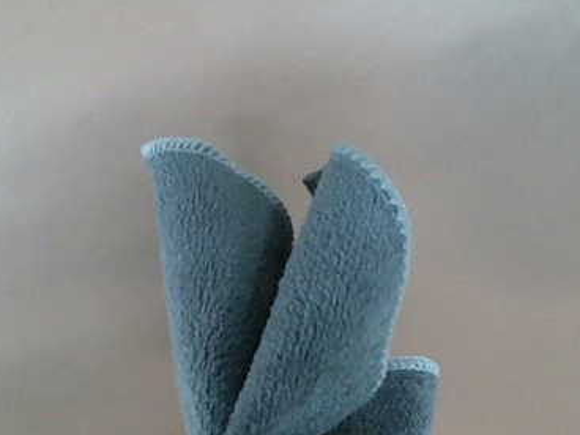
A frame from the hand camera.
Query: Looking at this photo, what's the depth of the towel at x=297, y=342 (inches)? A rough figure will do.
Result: 6 inches
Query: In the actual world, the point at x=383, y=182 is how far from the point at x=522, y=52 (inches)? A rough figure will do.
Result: 9 inches
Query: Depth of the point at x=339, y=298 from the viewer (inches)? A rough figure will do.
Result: 6 inches
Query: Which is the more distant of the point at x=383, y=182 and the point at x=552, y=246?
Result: The point at x=552, y=246
